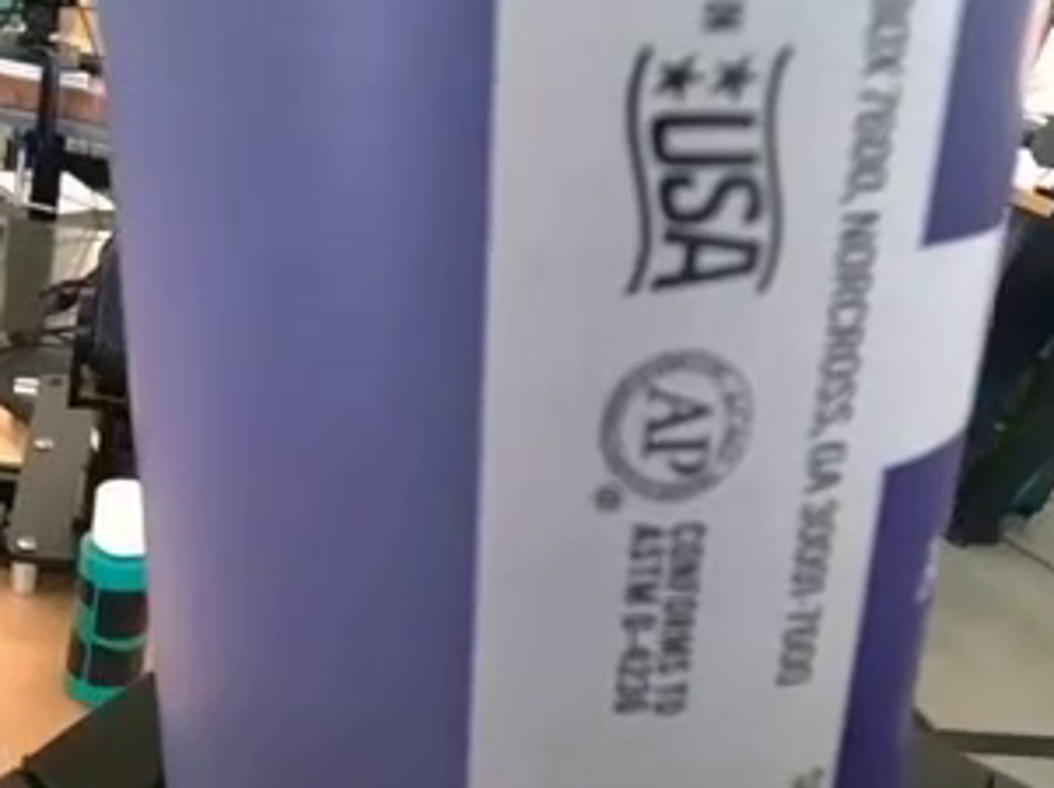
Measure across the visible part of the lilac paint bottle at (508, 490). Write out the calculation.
True size ≈ 4.1 cm
Edges: (148, 490), (950, 490)
Size in pixels = 950 − 148 = 802 px
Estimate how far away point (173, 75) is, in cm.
5.2
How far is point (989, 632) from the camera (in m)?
2.645
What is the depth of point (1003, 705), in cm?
234.9
